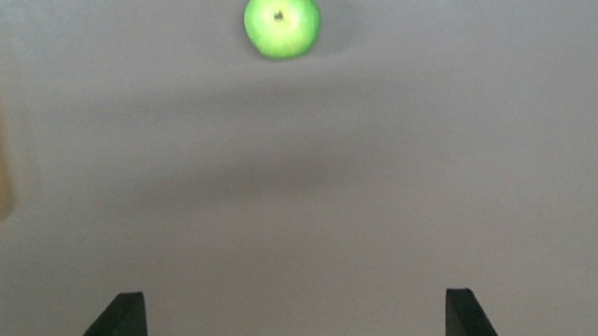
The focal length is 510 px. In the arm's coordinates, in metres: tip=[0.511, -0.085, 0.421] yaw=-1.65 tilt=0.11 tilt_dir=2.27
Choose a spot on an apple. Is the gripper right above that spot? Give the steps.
Apple: pixel (281, 21)
Spot straight below the gripper: (346, 95)
Gap right in the image ≈ -0.060 m
Gap up in the image ≈ 0.084 m
Image right, in the arm's axes = (cos(yaw), sin(yaw)) = (cos(-1.65), sin(-1.65)) = (-0.079, -0.997)
Image up, in the arm's axes = (-sin(yaw), cos(yaw)) = (0.997, -0.079)
Move = gap right × image right + gap up × image up = -0.060 × (-0.079, -0.997) + 0.084 × (0.997, -0.079) = (0.088, 0.053) m
New position = tip + move = (0.511, -0.085) + (0.088, 0.053) = (0.599, -0.032) m
Distance to move = √(0.088² + 0.053²) = 0.103 m
Lined up (within 0.02 m)? 0.103 ≥ 0.02, so no
